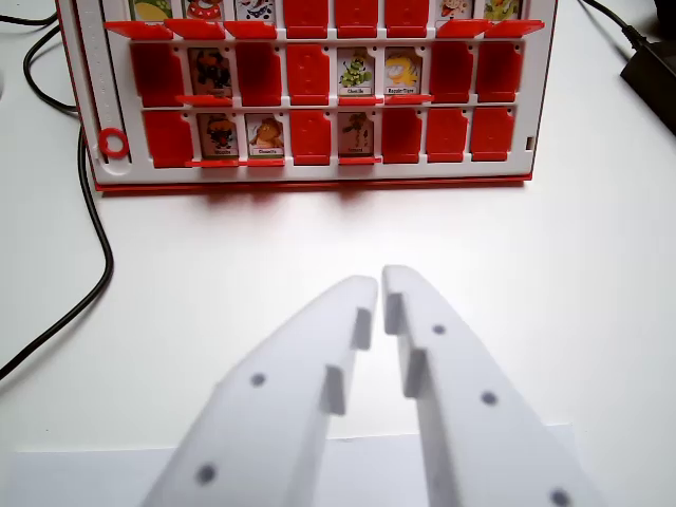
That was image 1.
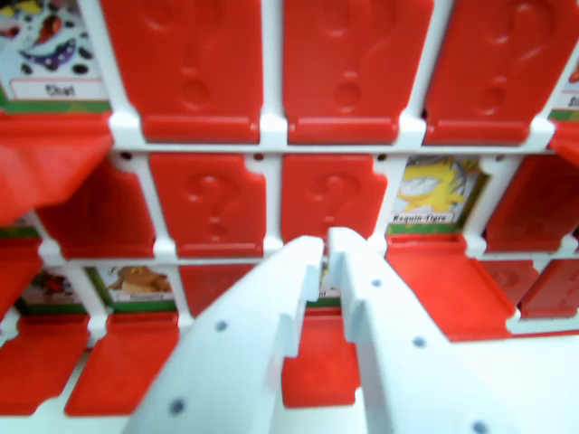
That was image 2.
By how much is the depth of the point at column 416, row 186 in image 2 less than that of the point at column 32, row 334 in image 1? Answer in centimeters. 12.3 centimetres
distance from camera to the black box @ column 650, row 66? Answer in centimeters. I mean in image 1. 30.7 centimetres
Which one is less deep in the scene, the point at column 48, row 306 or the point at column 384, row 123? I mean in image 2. the point at column 384, row 123
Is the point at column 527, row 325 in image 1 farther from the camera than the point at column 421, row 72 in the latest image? yes
